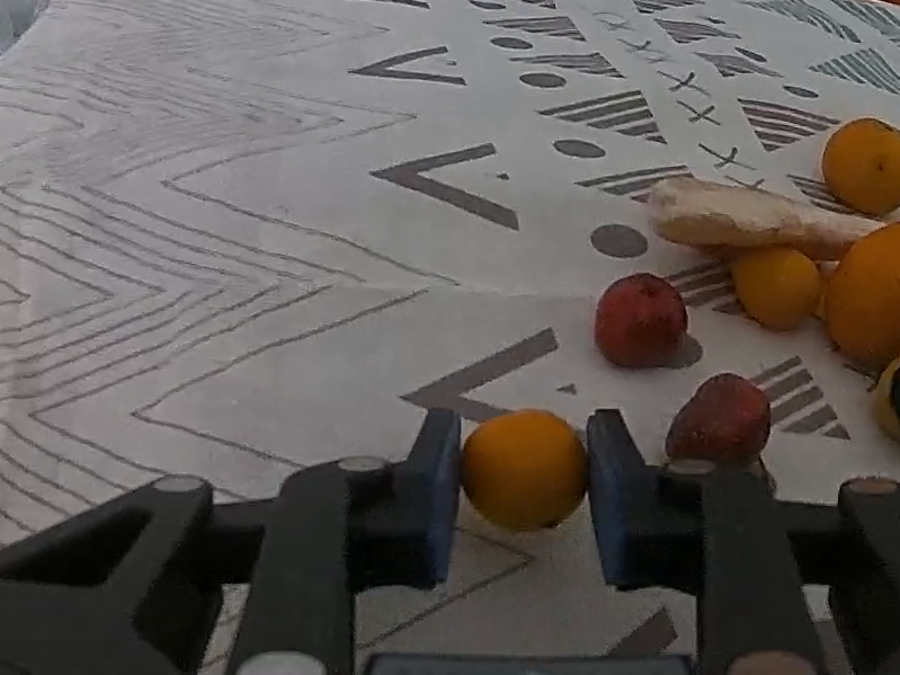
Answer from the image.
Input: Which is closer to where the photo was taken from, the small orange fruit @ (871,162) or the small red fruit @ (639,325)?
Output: the small red fruit
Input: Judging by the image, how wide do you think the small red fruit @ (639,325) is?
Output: approximately 0.023 m
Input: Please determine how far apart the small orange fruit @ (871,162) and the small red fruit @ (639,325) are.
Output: approximately 0.139 m
